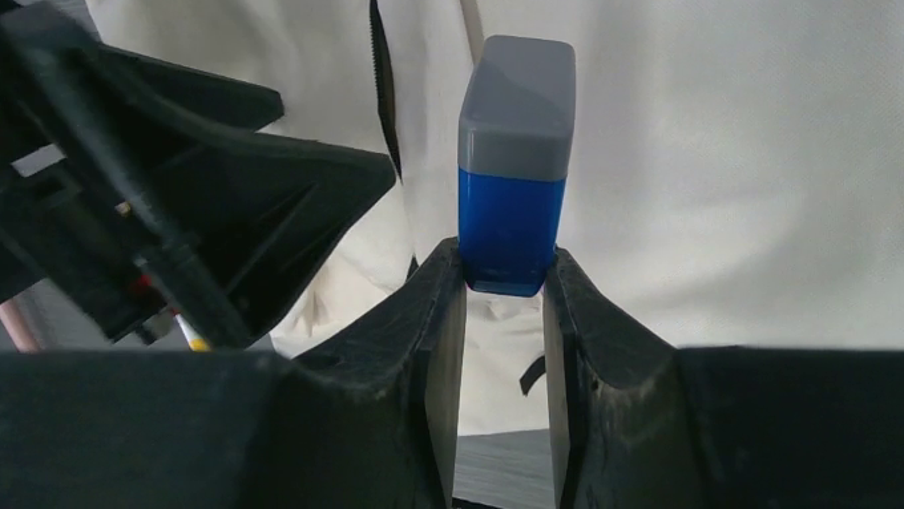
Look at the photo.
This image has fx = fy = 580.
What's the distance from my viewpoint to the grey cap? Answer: 118 millimeters
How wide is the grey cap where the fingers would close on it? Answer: 23 millimeters
